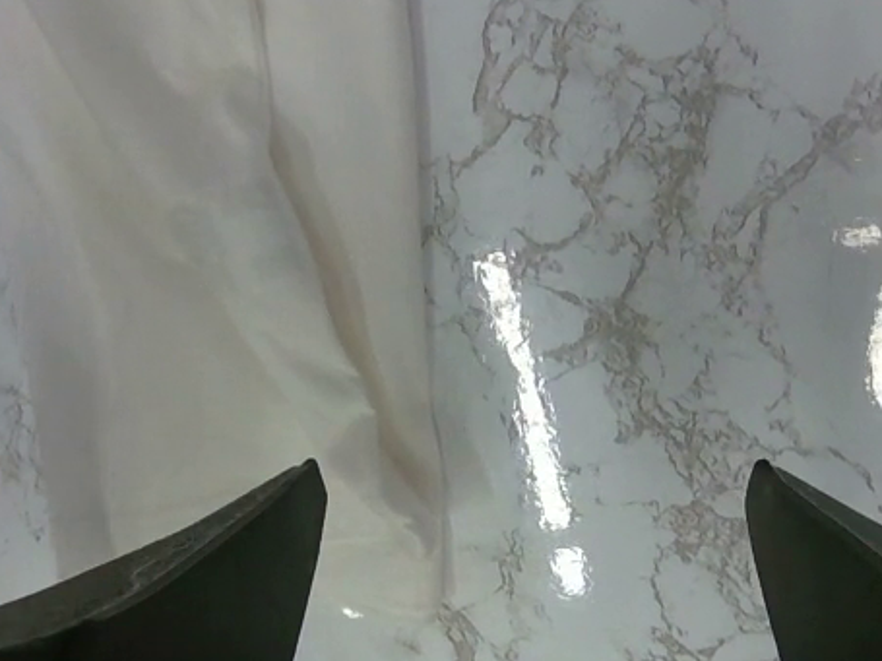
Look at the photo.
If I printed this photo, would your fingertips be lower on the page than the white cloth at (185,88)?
Yes.

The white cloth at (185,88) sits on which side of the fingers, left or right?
Easy: left.

